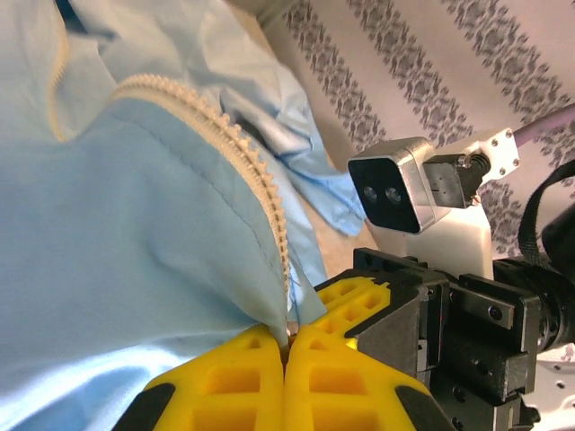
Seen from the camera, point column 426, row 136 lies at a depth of sixty-six centimetres.
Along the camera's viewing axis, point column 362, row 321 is fifteen centimetres out.
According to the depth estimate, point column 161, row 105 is eight centimetres from the camera.
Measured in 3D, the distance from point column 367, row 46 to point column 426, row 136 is twenty-two centimetres.
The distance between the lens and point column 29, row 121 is twenty-two centimetres.
